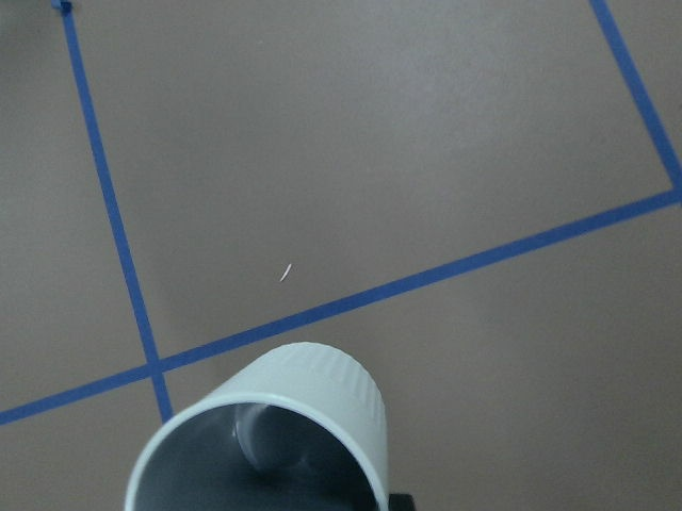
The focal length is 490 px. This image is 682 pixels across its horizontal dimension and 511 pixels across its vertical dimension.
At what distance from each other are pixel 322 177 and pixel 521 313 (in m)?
0.169

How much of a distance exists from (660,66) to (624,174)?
0.256 feet

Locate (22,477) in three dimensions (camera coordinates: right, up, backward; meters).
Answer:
(-0.248, -0.174, -0.380)

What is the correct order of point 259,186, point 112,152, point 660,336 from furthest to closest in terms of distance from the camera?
point 112,152, point 259,186, point 660,336

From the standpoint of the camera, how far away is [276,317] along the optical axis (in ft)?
1.176

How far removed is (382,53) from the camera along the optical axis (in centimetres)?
36.8

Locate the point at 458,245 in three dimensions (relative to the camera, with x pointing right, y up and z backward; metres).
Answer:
(0.081, 0.006, -0.341)

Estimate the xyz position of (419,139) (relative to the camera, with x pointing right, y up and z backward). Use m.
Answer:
(0.055, 0.082, -0.355)

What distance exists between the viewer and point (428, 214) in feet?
1.140

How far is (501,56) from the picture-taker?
35.1 cm

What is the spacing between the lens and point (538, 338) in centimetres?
32.5

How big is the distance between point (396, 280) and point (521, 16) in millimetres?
209

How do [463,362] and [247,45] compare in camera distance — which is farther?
[247,45]

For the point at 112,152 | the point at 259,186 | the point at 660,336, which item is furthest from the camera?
the point at 112,152

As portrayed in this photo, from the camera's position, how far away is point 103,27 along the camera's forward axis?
0.416m

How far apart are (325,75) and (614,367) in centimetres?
28.7

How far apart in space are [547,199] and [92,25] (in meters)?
0.395

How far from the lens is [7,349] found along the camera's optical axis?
0.395m

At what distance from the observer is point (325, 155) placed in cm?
36.6

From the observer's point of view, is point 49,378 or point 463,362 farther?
point 49,378

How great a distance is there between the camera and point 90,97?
1.345 ft

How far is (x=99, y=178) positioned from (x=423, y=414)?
0.310 meters

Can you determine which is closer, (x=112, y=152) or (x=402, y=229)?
(x=402, y=229)
